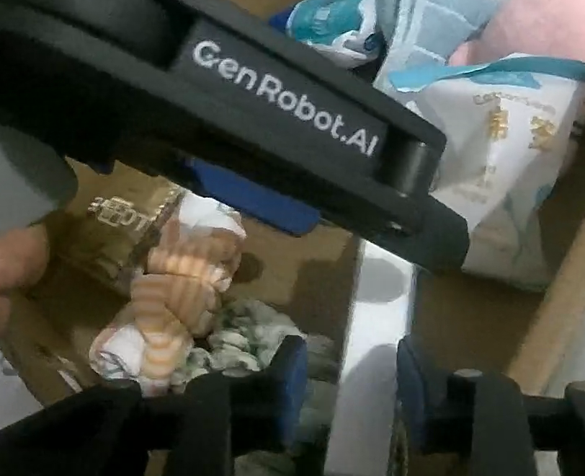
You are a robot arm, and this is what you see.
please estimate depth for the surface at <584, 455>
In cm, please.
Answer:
6.8 centimetres
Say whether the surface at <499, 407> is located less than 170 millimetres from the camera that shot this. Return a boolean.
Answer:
True
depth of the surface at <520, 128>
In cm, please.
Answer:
25.4 centimetres
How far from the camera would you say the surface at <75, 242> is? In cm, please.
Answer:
32.2 centimetres
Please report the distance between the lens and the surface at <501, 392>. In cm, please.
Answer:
8.5 centimetres
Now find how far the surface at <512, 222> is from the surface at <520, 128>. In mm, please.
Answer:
49 millimetres
